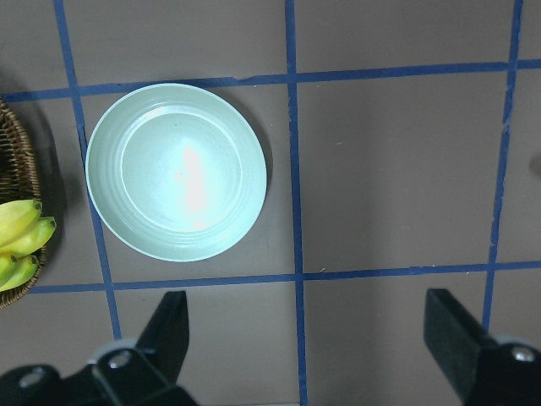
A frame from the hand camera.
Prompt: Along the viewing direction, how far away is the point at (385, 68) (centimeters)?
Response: Its depth is about 42.7 centimeters.

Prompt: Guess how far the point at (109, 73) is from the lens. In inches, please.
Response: 16.8 inches.

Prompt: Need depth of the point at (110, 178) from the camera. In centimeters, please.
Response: Depth: 44.4 centimeters.

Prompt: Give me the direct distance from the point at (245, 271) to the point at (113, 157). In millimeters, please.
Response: I get 204 millimeters.

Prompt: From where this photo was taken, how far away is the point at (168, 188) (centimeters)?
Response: It's about 45.6 centimeters away.

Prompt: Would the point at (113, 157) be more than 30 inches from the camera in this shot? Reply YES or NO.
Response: NO

